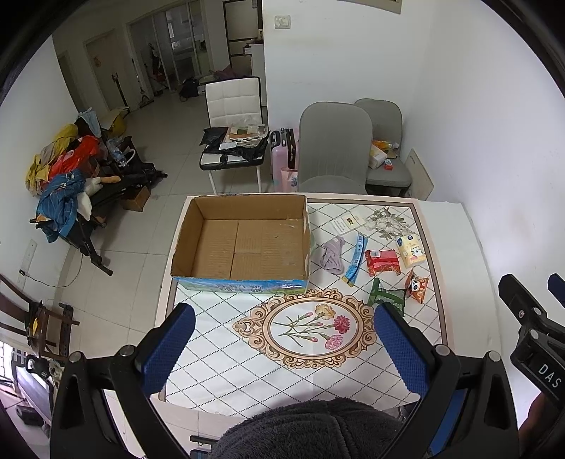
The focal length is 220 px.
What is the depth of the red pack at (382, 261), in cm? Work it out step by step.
Real size ≈ 6.6 cm
Opposite edges: (382, 249), (383, 272)
Size in pixels = sqrt((383 - 382)^2 + (272 - 249)^2) = 23 px
Distance = focal length * real size / size in pixels = 220 * 6.6 / 23 = 63.1 cm
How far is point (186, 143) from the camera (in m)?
2.174
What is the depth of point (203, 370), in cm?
45.6
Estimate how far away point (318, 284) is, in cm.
57.8
